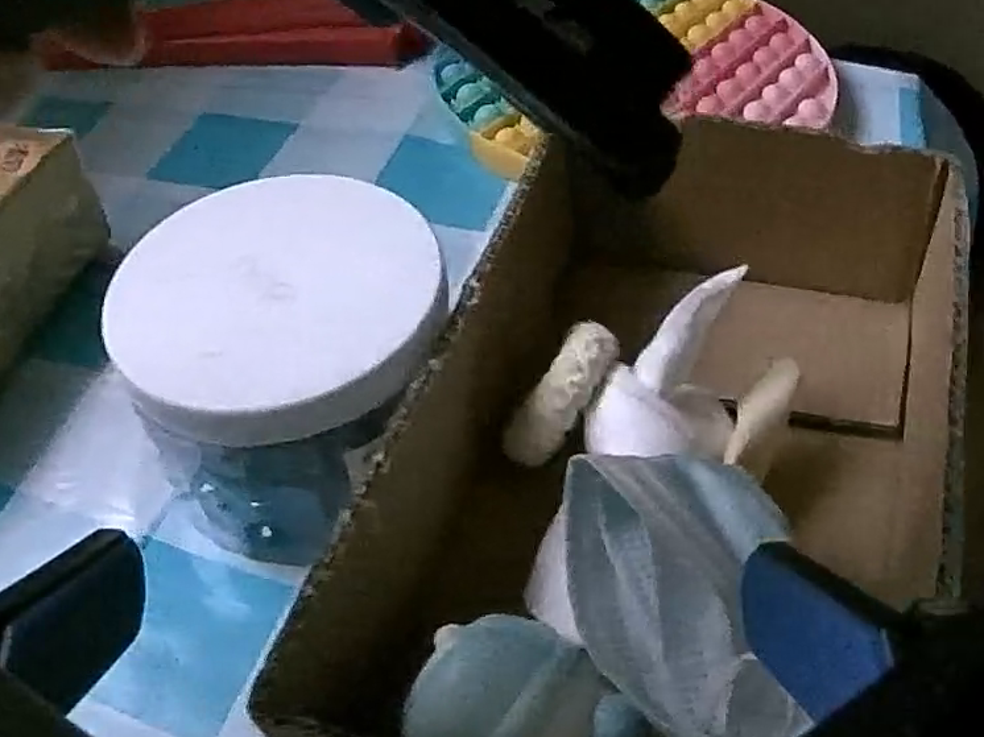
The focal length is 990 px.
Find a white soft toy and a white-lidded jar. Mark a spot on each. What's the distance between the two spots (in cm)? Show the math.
White soft toy: pixel (645, 413), depth ~ 25.7 cm
White-lidded jar: pixel (271, 317), depth ~ 25.3 cm
Difference across the image ~ 10.2 cm
Depth difference = 25.7 - 25.3 = 0.4 cm
Straight-line distance = sqrt(difference across the image**2 + depth difference**2) = sqrt(10.2**2 + 0.4**2) = 10.2 cm
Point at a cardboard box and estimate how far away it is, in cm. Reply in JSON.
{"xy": [858, 240], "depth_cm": 30.9}
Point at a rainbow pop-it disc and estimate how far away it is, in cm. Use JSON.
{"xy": [761, 67], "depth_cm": 43.9}
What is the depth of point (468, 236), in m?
0.38
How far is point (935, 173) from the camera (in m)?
0.28
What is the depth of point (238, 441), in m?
0.24
